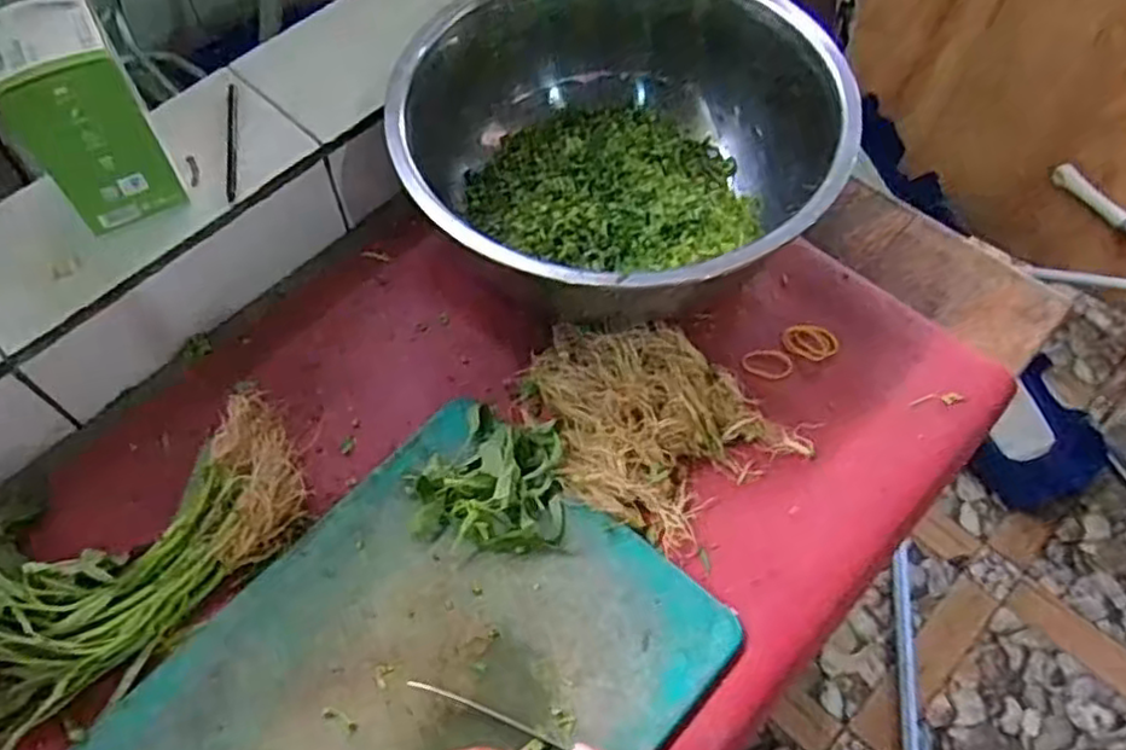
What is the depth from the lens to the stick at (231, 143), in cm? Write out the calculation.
Edges: (231, 83), (231, 203)
Physical span across the line of sight ≈ 10.4 cm
Apparent span = 203 - 83 = 120 px
Focal length ≈ 800 px
Distance from the camera = focal length * physical span / apparent span = 800 * 10.4 / 120 = 69.3 cm
